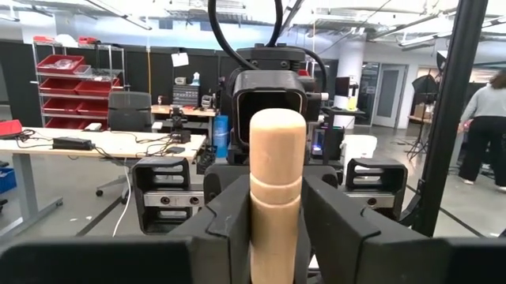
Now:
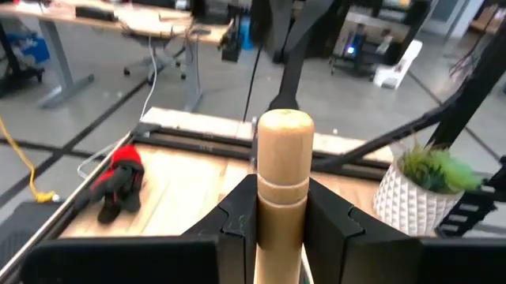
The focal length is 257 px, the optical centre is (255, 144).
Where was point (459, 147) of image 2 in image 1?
[442, 228]
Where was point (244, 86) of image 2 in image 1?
hidden
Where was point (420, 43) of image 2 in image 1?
[373, 136]
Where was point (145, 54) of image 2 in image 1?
[119, 174]
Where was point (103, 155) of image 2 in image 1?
out of view
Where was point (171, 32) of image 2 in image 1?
[147, 152]
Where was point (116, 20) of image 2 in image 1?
[93, 147]
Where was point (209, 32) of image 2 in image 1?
[183, 149]
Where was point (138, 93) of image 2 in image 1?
[111, 213]
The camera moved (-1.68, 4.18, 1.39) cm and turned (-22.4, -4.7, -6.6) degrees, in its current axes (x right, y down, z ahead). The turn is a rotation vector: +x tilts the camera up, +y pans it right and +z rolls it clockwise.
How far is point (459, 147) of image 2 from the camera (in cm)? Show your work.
Same point in image 1: (442, 228)
Lens distortion: small
With the camera's turn undone = (442, 228) rotated by (22.4, 4.7, 6.6) degrees = (457, 149)
Disparity in x = 457 − 459 = -2 px, too small to triangulate
Depth ≈ 253.6 cm
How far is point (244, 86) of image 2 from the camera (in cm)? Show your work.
Same point in image 1: hidden, so can't triangulate
Depth ≈ 307.2 cm
